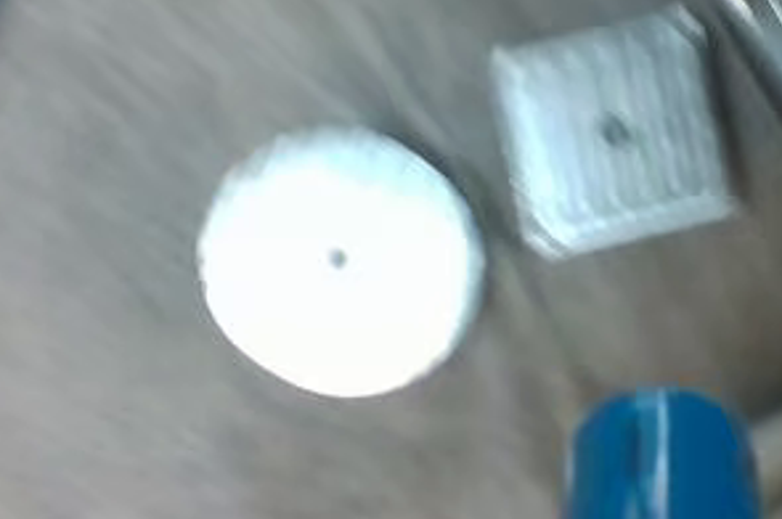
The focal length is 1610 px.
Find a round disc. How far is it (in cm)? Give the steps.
Location: (343, 263)
Endpoints: (215, 198), (468, 325)
Size in pixels = √((468 - 215)² + (325 - 198)²) = 283 px
Actual size ≈ 5.3 cm
Distance from the camera = focal length × actual size / size in pixels = 1610 × 5.3 / 283 = 30.2 cm
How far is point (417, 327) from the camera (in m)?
0.303
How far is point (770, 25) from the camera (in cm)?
28.2
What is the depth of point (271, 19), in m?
0.334
